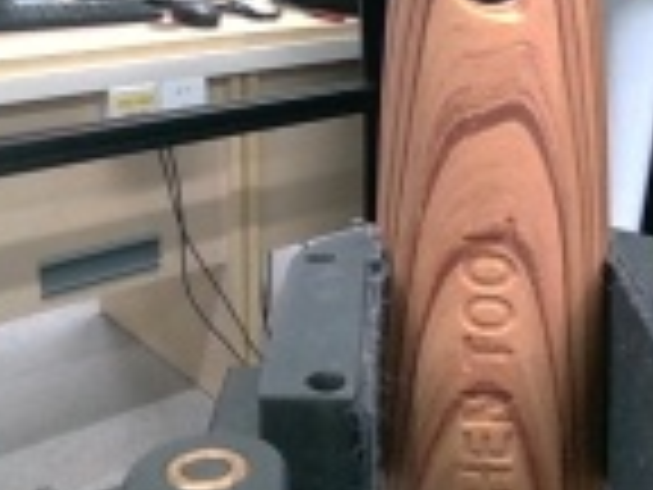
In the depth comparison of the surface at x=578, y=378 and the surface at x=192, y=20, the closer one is the surface at x=578, y=378.
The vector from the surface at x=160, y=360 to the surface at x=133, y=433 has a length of 0.27 metres.
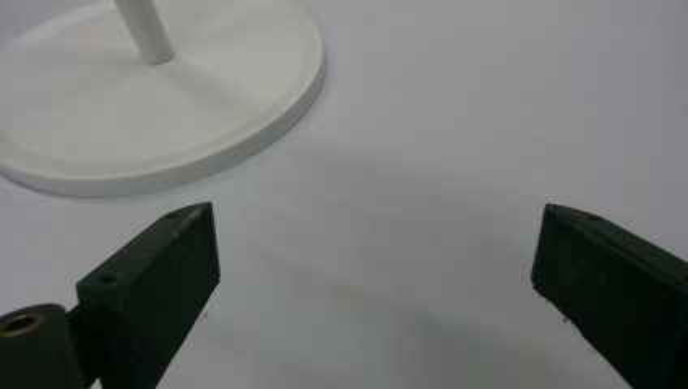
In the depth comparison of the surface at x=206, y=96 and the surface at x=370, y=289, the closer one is the surface at x=370, y=289.
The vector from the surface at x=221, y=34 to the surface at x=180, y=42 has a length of 0.03 metres.
